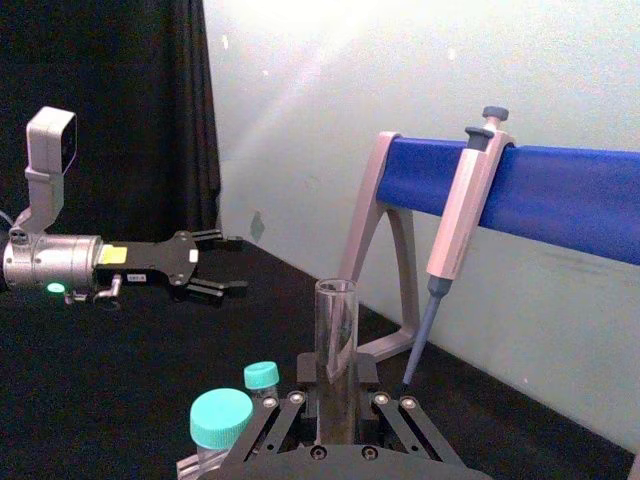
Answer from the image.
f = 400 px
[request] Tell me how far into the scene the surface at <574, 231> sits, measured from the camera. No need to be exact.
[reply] Approx. 26 cm
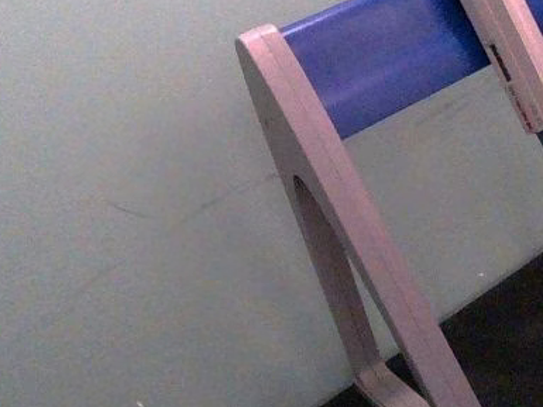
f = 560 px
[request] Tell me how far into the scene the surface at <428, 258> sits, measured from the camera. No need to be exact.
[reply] Approx. 42 cm
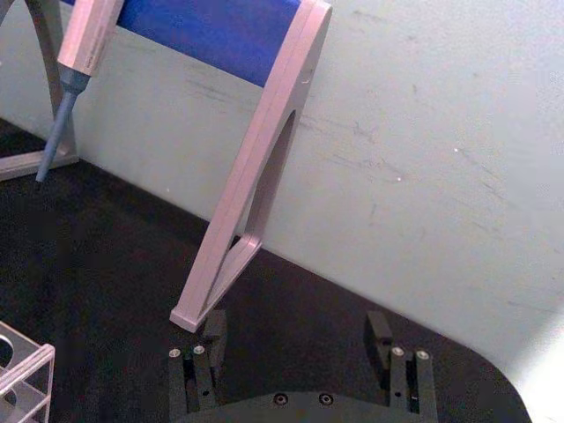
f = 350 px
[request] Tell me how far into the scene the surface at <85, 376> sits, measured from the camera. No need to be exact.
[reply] Approx. 24 cm
